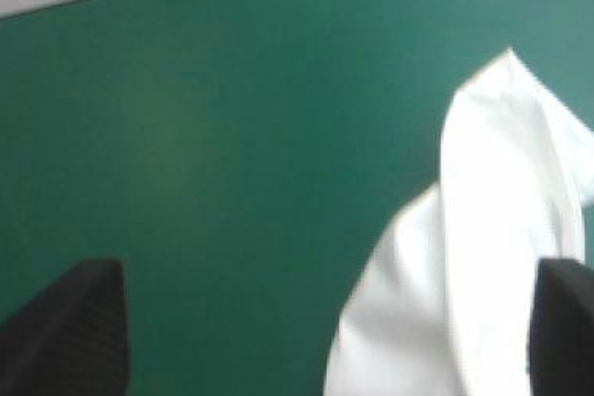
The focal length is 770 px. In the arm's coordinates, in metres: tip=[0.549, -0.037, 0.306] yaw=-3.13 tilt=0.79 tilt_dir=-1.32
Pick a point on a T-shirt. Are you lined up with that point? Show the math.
T-shirt: pixel (505, 212)
Going straight down, the gripper lands at: (455, 381)
Offset right in the picture ~ 0.027 m
Offset up in the picture ~ 0.069 m
Picture right, in the arm's axes = (cos(yaw), sin(yaw)) = (cos(-3.13), sin(-3.13)) = (-1.000, -0.012)
Picture up, in the arm's axes = (-sin(yaw), cos(yaw)) = (0.012, -1.000)
Move = offset right * picture right + offset up * picture up = 0.027 * (-1.000, -0.012) + 0.069 * (0.012, -1.000) = (-0.026, -0.069) m
New position = tip + move = (0.549, -0.037) + (-0.026, -0.069) = (0.523, -0.106) m
Distance to move = sqrt((-0.026)**2 + (-0.069)**2) = 0.074 m
Lined up (within 0.02 m)? 0.074 >= 0.02, so no
